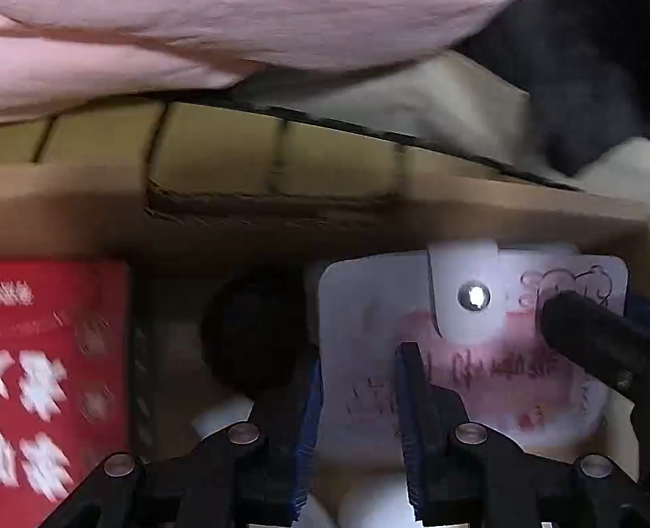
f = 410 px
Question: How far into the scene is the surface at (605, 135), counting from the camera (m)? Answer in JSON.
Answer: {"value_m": 0.200}

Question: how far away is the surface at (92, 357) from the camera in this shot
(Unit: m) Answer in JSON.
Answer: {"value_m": 0.101}

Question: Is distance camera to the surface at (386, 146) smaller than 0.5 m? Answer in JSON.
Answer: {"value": true}

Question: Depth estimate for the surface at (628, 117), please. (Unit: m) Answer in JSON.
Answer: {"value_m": 0.196}

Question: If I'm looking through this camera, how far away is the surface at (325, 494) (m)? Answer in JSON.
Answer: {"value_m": 0.128}

